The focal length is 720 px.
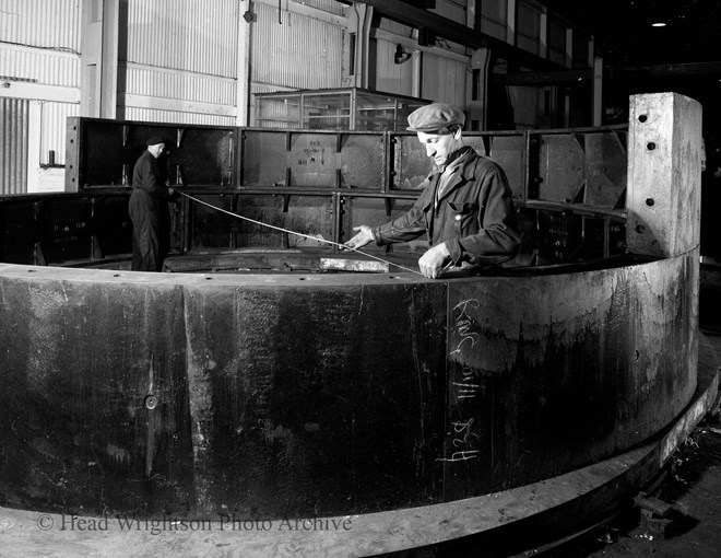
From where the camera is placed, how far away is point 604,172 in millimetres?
6844

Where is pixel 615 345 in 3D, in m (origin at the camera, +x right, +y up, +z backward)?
(1.19, -0.31, -3.35)

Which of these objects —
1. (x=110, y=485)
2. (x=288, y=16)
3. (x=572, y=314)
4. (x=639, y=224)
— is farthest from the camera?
(x=288, y=16)

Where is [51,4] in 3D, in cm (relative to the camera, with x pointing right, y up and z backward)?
(-502, 445, -1174)

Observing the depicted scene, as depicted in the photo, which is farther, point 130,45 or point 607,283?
point 130,45

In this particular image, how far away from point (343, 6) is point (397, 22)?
1406 millimetres

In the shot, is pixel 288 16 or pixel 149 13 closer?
pixel 149 13

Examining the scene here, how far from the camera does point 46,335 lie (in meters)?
2.61

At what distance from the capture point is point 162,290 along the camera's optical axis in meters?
2.56

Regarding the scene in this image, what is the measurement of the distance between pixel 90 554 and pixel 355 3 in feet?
50.5

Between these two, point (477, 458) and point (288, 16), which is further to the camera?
point (288, 16)

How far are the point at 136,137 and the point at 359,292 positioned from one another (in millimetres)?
7868

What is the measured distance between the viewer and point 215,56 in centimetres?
1445

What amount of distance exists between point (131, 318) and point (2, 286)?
0.52m

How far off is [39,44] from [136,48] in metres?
1.75

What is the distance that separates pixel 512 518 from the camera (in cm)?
275

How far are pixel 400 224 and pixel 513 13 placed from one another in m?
21.1

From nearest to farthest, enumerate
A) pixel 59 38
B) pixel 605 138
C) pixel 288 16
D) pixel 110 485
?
pixel 110 485, pixel 605 138, pixel 59 38, pixel 288 16

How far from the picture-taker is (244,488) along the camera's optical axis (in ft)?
8.59

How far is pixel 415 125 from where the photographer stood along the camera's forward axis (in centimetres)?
327

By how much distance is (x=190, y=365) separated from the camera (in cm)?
257

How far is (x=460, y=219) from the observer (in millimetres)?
3348

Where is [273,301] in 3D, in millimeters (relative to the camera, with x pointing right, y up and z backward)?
(-311, -80, -2582)
